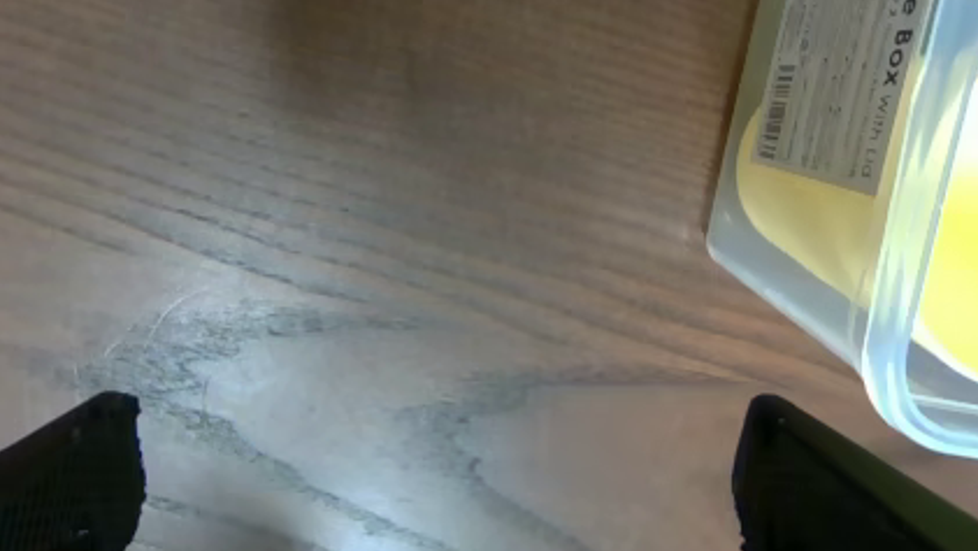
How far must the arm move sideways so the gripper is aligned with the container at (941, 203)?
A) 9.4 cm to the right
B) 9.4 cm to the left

A

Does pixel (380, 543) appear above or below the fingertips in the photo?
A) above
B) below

B

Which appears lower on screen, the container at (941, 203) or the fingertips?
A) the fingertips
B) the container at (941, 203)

A

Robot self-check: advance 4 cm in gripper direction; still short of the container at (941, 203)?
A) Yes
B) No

A

